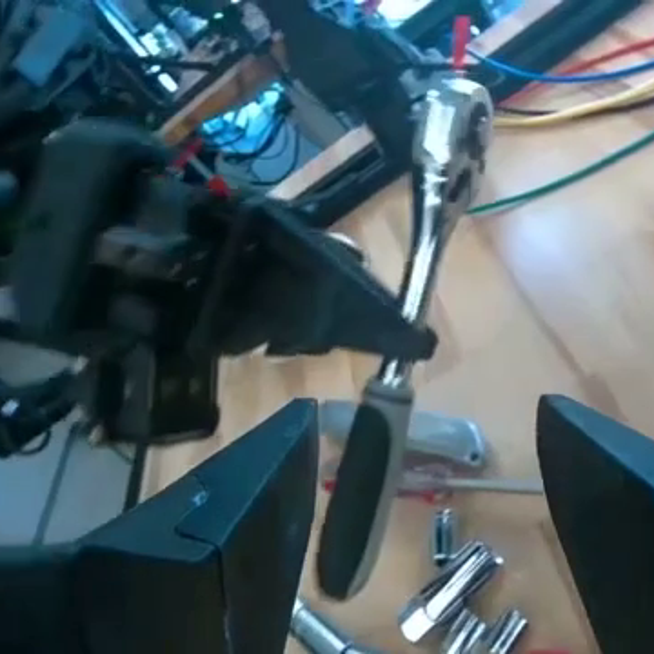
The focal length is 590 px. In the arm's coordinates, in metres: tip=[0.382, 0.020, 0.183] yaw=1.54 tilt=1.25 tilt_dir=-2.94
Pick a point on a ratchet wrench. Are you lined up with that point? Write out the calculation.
Ratchet wrench: at (407, 309)
Spot straight below the gripper: right of the image
Gap right in the image ≈ -0.035 m
Gap up in the image ≈ 0.088 m
Image right, in the arm's axes = (cos(yaw), sin(yaw)) = (cos(1.54), sin(1.54)) = (0.031, 1.000)
Image up, in the arm's axes = (-sin(yaw), cos(yaw)) = (-1.000, 0.031)
Move = gap right × image right + gap up × image up = -0.035 × (0.031, 1.000) + 0.088 × (-1.000, 0.031) = (-0.089, -0.032) m
New position = tip + move = (0.382, 0.020) + (-0.089, -0.032) = (0.293, -0.012) m
Distance to move = √((-0.089)² + (-0.032)²) = 0.095 m
Lined up (within 0.02 m)? 0.095 ≥ 0.02, so no
